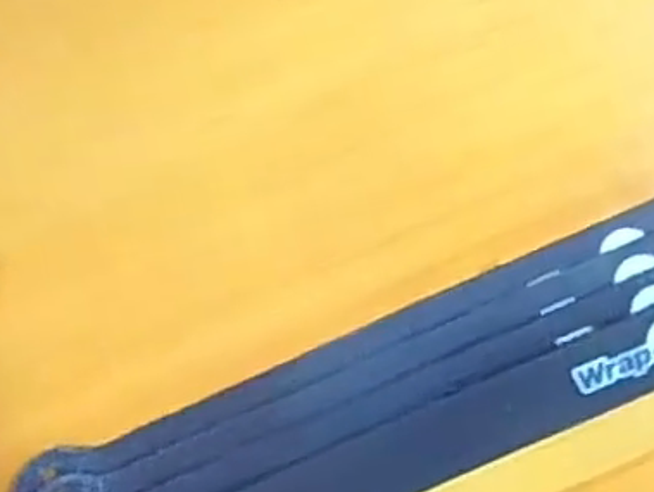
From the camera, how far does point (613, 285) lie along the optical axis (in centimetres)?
23.3

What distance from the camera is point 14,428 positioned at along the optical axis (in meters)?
0.26

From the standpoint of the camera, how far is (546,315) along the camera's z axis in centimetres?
23.6

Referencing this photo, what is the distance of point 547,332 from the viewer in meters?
0.23

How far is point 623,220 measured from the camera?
236mm

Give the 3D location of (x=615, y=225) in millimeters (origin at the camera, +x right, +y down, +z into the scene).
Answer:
(68, -5, 236)

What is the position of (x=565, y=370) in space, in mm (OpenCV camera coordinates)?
(55, 29, 234)

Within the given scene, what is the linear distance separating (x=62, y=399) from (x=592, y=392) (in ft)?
0.42

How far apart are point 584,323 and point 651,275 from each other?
19 mm

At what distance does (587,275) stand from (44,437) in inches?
5.42

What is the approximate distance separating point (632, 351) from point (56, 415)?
0.457 ft

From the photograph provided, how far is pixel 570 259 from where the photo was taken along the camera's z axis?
0.24 m

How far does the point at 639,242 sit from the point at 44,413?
0.15 m

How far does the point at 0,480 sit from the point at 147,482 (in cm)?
3.8

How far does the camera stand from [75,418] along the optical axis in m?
0.25

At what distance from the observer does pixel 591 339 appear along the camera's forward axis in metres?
0.23

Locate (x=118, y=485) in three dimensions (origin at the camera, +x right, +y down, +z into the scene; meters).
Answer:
(-0.050, 0.057, 0.247)

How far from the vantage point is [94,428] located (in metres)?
0.25
